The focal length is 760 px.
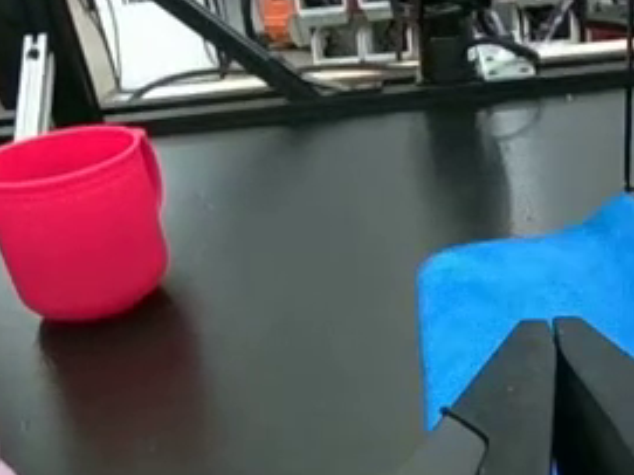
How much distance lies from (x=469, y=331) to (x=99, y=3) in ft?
11.495

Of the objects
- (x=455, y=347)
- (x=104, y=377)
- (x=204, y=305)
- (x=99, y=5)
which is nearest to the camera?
(x=455, y=347)

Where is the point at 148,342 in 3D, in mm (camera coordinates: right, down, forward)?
(-86, 56, 431)

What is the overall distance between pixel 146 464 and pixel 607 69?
55.3cm

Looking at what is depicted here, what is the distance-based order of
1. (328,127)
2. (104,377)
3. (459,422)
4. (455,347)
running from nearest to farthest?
(459,422) < (455,347) < (104,377) < (328,127)

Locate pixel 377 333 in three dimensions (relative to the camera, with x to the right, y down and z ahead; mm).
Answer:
(33, 50, 397)

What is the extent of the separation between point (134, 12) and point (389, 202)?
10.689 ft

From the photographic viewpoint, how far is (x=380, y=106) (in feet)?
2.363

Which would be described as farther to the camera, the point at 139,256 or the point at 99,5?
the point at 99,5

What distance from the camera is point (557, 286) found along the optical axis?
0.396 m

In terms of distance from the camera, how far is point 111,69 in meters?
3.621

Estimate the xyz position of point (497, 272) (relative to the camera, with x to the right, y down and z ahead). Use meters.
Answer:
(0.102, 0.020, 0.421)

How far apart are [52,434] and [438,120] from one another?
42.3 centimetres

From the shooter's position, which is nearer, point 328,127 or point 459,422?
point 459,422

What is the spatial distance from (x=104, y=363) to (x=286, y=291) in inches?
4.02

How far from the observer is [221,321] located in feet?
1.432

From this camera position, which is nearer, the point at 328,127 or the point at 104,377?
the point at 104,377

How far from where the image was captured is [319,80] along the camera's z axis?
751 millimetres

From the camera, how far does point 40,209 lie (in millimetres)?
418

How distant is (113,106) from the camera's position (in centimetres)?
80.9

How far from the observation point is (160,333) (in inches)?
17.26

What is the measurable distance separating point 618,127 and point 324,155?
0.247m

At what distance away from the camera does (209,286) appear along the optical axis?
47.5cm
